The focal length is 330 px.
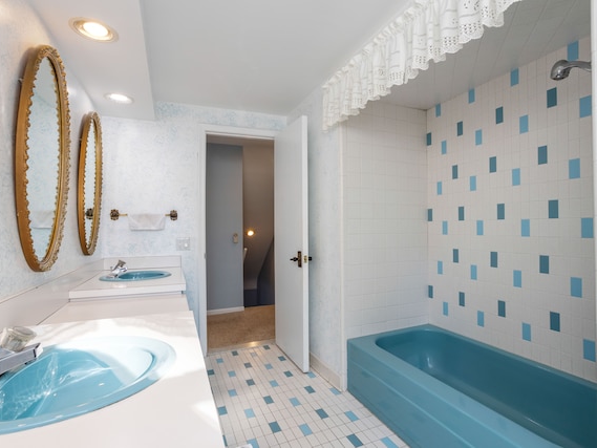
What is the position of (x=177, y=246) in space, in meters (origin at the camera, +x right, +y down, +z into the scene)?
(-1.03, 0.19, 2.90)

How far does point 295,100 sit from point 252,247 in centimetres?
343

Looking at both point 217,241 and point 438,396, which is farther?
point 217,241

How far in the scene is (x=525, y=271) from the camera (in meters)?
1.95

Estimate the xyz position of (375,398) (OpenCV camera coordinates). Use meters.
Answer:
(0.47, 1.06, 2.01)

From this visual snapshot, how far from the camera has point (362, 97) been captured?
1955mm

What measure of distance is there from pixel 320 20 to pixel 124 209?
209cm

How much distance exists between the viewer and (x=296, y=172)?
2.67 meters

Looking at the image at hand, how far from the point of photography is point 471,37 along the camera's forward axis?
4.06 ft

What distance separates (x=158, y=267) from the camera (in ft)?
9.12

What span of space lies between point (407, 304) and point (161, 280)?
5.87 ft

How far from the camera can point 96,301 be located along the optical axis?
1669 mm

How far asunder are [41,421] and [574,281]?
7.25 feet

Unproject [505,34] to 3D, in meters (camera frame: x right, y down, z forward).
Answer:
(1.02, -0.94, 1.60)

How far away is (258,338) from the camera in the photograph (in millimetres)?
3445

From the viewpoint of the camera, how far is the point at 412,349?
2482 millimetres

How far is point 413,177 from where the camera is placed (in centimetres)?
262

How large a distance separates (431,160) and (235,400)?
2.30 m

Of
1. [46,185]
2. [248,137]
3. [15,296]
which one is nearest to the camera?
[15,296]

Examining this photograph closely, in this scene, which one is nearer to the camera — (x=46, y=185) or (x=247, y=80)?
(x=46, y=185)

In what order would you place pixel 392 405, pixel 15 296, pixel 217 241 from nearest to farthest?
1. pixel 15 296
2. pixel 392 405
3. pixel 217 241

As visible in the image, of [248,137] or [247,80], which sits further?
[248,137]

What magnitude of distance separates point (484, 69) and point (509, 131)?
0.41 metres
